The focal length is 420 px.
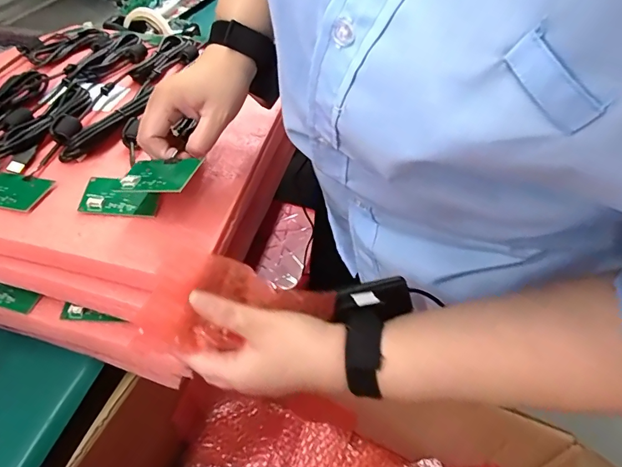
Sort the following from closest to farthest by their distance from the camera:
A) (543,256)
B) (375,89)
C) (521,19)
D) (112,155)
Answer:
(521,19) → (375,89) → (543,256) → (112,155)

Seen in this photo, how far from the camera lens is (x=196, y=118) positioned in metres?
0.369

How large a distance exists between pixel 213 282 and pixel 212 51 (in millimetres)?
209

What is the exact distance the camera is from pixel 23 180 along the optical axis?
38.4 cm

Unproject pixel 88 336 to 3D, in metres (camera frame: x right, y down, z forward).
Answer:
(-0.215, 0.099, 0.382)

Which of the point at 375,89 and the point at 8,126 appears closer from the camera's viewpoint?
the point at 375,89

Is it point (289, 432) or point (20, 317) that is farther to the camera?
point (289, 432)

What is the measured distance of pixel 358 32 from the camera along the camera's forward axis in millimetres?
193

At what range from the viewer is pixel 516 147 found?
16.8cm

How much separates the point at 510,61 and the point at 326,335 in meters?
0.212

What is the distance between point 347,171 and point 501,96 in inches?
6.65

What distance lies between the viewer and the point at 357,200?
401mm

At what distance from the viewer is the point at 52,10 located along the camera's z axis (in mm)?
1035

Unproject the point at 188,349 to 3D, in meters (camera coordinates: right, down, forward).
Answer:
(-0.099, 0.092, 0.326)

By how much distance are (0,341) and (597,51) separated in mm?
535

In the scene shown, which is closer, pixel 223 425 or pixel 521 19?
pixel 521 19

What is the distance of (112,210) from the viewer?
0.367 meters

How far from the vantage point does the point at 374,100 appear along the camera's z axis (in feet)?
0.664

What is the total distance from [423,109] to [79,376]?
0.409 metres

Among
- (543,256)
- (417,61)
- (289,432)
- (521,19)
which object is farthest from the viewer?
(289,432)

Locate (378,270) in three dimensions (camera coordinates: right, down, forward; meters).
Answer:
(0.065, 0.037, 0.427)

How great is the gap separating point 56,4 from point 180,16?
1.141 feet

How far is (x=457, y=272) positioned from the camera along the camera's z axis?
0.381 m
